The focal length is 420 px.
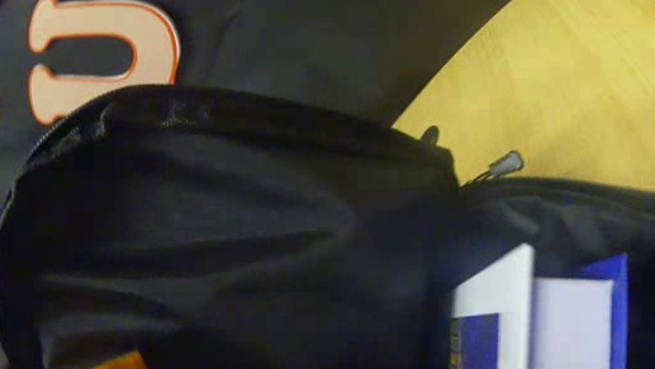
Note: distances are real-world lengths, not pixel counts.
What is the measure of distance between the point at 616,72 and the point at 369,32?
0.343 m

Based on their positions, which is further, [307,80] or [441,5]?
[307,80]

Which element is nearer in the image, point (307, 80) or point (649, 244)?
point (649, 244)

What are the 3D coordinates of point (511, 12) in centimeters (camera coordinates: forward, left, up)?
(46.5, -20.7, 27.3)

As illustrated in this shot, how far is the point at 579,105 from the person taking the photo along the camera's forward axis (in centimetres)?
29.6

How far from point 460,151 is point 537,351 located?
0.406 metres

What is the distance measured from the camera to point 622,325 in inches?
2.79

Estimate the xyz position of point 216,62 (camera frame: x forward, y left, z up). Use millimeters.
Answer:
(556, 178, 200)

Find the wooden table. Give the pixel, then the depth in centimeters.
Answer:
(653, 97), 22.3 centimeters

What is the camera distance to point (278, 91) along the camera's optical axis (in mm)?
618

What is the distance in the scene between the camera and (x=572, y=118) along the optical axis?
11.84 inches

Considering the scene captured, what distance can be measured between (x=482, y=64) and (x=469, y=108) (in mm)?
75

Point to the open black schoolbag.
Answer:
(222, 287)

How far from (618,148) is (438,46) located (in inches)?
14.80

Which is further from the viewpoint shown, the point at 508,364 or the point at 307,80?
the point at 307,80

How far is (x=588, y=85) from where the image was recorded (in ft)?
0.961

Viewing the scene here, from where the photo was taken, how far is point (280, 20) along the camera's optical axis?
506 millimetres

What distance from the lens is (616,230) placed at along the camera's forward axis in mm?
173

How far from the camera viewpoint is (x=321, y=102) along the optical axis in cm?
64.5
